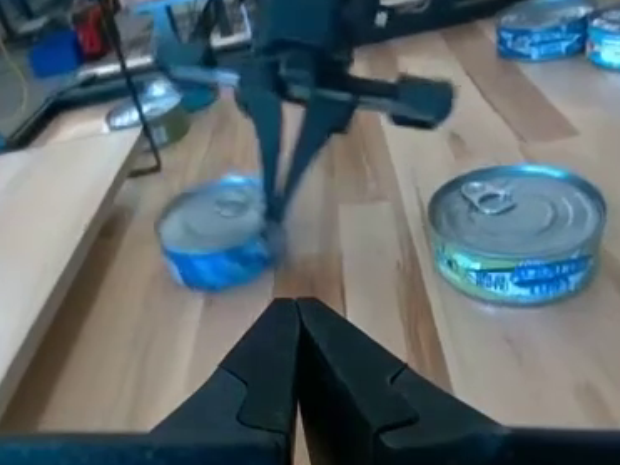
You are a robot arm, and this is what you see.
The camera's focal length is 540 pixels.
> What is the depth value of the spot at pixel (59, 17) (centimetres)? Just the number.
422.6
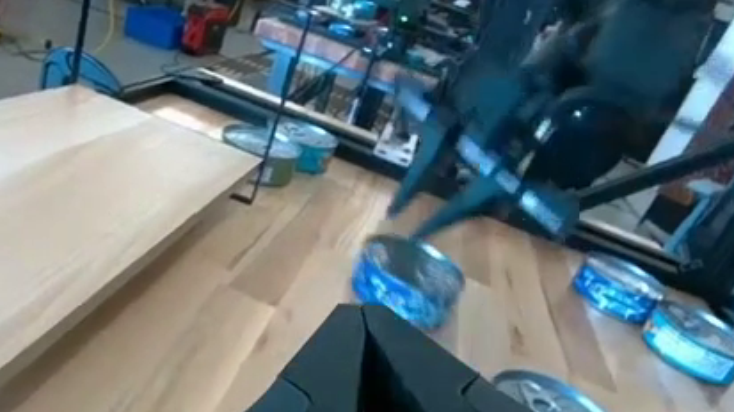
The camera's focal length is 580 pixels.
> What is the depth value of the spot at pixel (521, 373) (centimetres)? Just the number.
36.9
